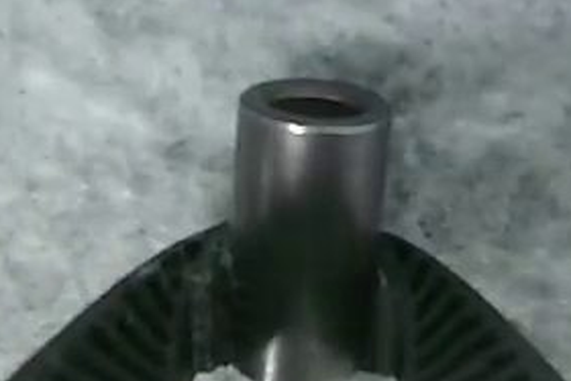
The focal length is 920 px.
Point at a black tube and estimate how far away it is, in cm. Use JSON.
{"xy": [313, 135], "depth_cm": 10.3}
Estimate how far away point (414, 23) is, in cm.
12.0
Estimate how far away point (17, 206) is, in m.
0.124
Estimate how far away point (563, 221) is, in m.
0.128
